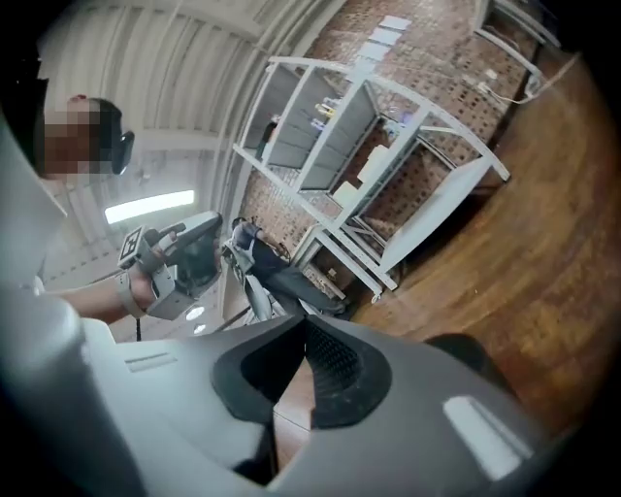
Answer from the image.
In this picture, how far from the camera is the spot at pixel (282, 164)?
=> Its depth is about 134.7 centimeters.
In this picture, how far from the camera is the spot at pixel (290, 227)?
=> Its depth is about 199.8 centimeters.
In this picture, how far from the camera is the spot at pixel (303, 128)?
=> Its depth is about 114.5 centimeters.
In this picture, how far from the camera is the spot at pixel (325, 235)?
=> Its depth is about 115.3 centimeters.
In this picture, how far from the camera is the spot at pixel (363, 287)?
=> Its depth is about 146.0 centimeters.
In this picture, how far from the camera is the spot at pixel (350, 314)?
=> Its depth is about 109.9 centimeters.
